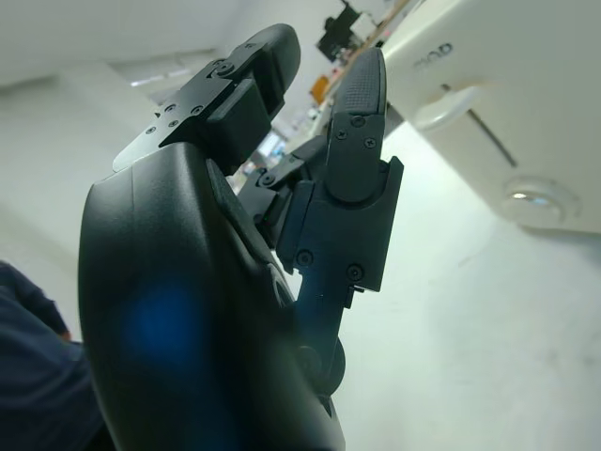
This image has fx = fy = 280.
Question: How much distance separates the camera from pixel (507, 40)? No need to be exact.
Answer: Somewhere near 11 cm.

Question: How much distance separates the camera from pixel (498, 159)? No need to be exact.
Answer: Somewhere near 16 cm.

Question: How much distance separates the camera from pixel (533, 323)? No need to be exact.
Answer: Somewhere near 17 cm.

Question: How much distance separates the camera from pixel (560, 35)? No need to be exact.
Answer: Somewhere near 10 cm.

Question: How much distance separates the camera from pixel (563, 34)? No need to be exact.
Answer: Somewhere near 10 cm.

